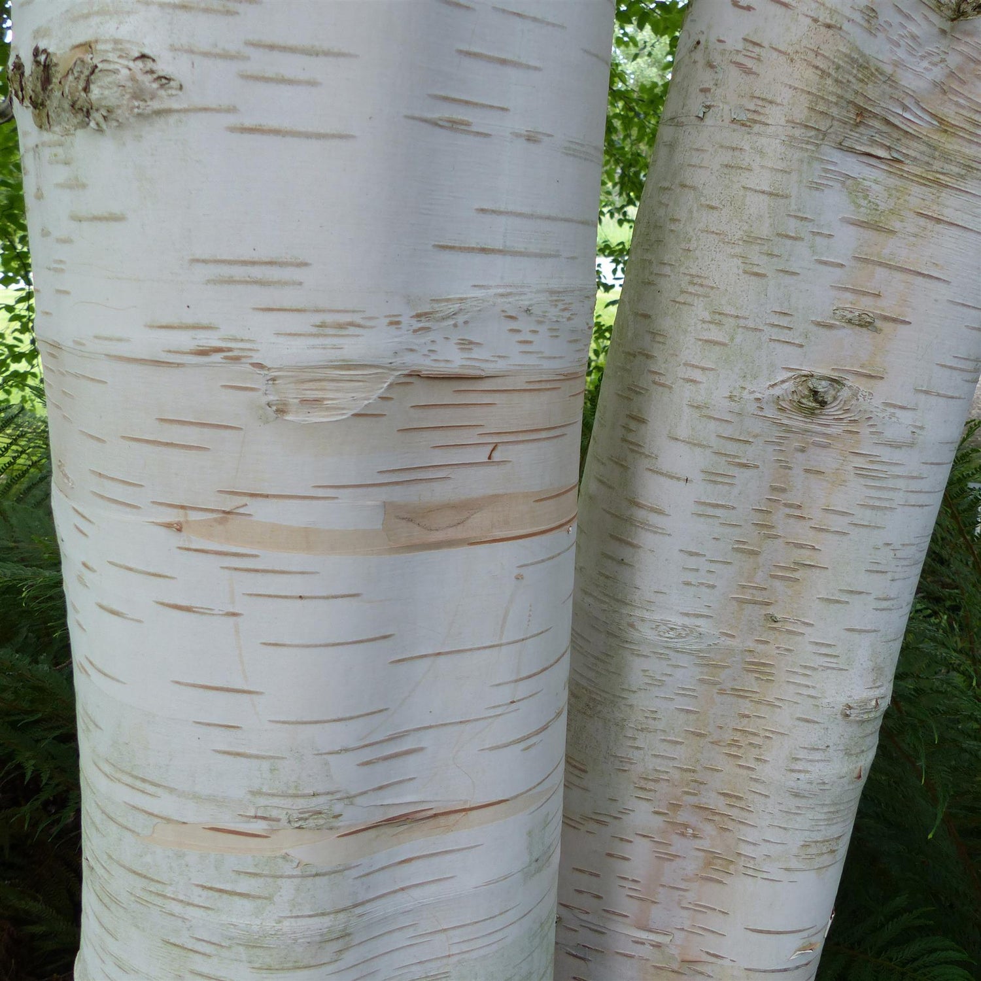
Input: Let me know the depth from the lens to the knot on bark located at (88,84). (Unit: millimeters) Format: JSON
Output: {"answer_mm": 533}
